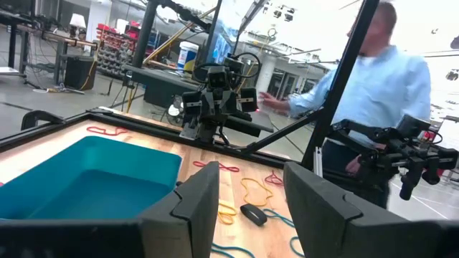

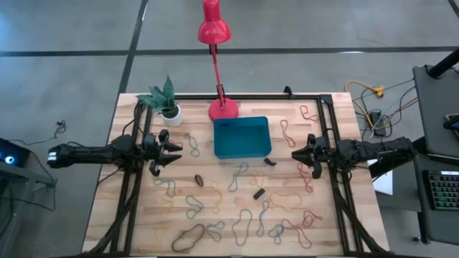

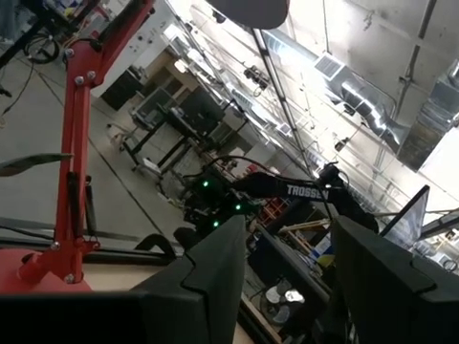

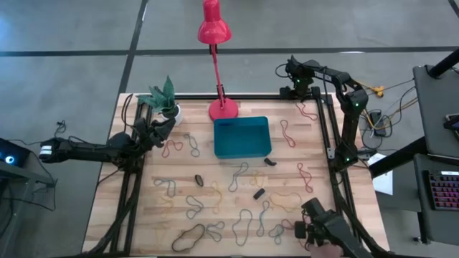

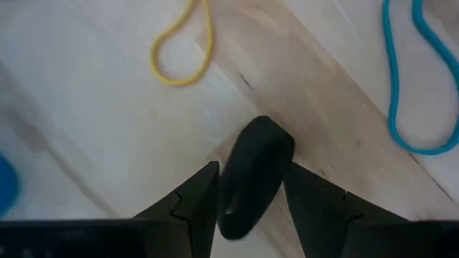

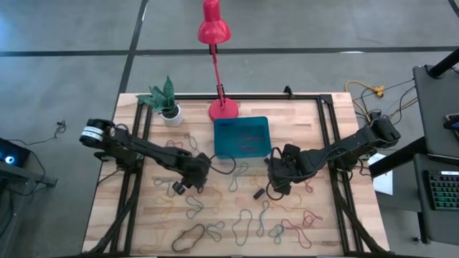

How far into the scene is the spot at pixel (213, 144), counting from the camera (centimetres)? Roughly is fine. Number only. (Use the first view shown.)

72

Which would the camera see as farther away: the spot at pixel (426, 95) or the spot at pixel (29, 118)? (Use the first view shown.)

spot at pixel (426, 95)

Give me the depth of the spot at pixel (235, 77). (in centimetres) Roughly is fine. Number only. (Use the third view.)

438

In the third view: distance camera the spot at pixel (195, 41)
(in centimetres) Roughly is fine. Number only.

455

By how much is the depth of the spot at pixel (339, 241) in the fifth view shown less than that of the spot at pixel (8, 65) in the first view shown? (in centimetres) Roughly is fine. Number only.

294

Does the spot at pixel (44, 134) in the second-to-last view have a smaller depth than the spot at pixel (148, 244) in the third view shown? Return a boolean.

true

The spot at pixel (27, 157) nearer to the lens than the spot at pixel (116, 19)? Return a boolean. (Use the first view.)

true

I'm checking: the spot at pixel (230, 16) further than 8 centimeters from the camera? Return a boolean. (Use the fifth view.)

true

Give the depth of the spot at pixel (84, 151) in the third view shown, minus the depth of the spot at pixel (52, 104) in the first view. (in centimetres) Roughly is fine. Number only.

-225

